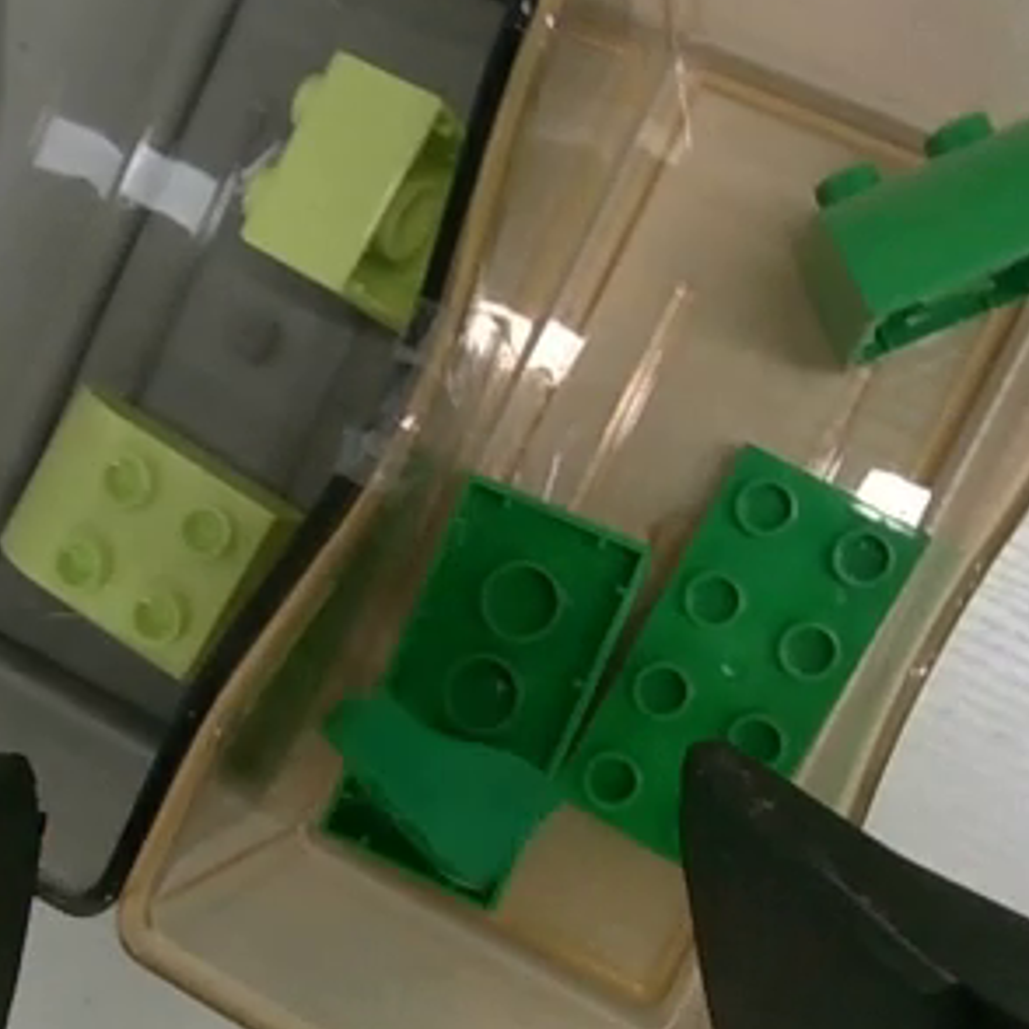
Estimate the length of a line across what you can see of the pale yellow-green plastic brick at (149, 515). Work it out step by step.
True size: about 3.3 cm
Edge pixels: (86, 617), (192, 448)
Apparent size = sqrt((192 - 86)^2 + (617 - 448)^2) = 199 px
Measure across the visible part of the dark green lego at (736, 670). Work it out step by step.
True size: about 6.1 cm
Edge pixels: (641, 842), (836, 491)
Apparent size = sqrt((836 - 641)^2 + (842 - 491)^2) = 402 px
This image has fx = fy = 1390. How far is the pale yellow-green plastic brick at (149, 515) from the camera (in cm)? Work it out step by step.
Distance = focal length * true size / apparent size = 1390 * 3.3 / 199 = 23.1 cm
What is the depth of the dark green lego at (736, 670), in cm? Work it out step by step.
Distance = focal length * true size / apparent size = 1390 * 6.1 / 402 = 21.1 cm
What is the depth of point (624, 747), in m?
0.216
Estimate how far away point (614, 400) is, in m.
0.228
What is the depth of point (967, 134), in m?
0.188
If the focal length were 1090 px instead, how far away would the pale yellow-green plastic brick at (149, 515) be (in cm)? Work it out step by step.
Distance = focal length * true size / apparent size = 1090 * 3.3 / 199 = 18.1 cm
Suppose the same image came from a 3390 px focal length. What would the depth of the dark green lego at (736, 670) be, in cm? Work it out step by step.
Distance = focal length * true size / apparent size = 3390 * 6.1 / 402 = 51.4 cm
